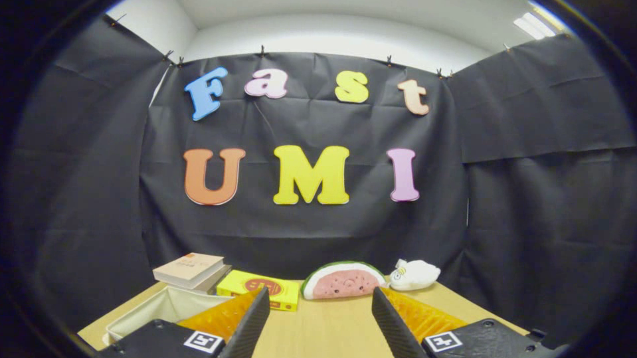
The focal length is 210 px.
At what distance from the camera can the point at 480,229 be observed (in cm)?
91.9

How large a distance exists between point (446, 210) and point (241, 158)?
44.71 inches

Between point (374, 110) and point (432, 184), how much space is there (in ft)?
1.85

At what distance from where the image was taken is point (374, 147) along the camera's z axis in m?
1.07

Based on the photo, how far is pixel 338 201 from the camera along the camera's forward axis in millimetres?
1001

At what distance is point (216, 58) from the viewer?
111.7 cm

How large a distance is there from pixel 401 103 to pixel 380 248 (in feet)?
3.09

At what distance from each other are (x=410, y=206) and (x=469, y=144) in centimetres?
59.7

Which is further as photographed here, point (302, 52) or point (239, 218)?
point (302, 52)

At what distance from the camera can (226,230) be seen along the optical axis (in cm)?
92.6

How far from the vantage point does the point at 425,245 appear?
999 millimetres

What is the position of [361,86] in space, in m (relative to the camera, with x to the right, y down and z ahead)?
(0.237, -0.626, 1.121)

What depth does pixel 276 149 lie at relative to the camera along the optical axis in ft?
3.36

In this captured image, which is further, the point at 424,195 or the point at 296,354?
the point at 424,195

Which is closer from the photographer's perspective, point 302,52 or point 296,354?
point 296,354

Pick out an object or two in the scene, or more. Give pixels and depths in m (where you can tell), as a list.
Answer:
- yellow flat box [279,292]: 0.593 m
- open cream fabric storage box [163,315]
- small white plush [413,274]: 0.640 m
- watermelon-slice toy [343,279]: 0.634 m
- wooden table [316,351]: 0.328 m

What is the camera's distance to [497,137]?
834mm

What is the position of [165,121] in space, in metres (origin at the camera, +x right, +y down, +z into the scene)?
(-0.932, -0.424, 1.012)
